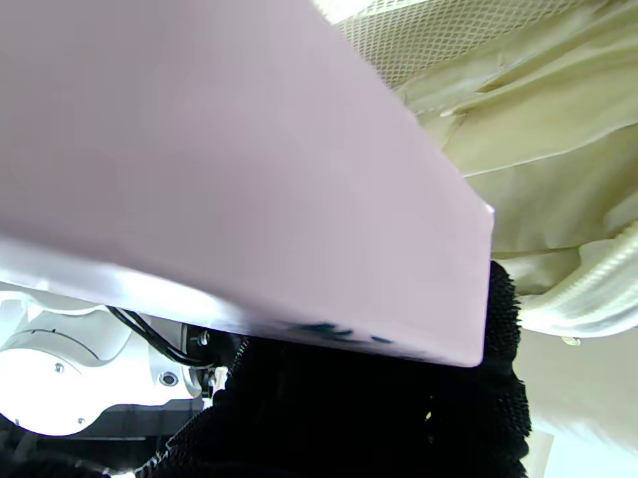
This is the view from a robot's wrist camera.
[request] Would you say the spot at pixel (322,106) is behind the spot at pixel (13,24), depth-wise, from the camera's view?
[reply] yes
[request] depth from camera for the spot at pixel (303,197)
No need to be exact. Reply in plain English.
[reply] Roughly 6 centimetres from the viewpoint.
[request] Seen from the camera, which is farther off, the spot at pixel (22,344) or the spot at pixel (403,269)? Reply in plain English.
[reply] The spot at pixel (22,344) is the more distant one.
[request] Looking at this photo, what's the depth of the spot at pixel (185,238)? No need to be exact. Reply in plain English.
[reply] The camera is 5 centimetres from the spot at pixel (185,238).
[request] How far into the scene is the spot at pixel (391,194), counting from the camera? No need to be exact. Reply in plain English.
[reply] About 8 centimetres.
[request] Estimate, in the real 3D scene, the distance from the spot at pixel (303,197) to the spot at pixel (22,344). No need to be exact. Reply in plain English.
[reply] Best guess: 24 centimetres.
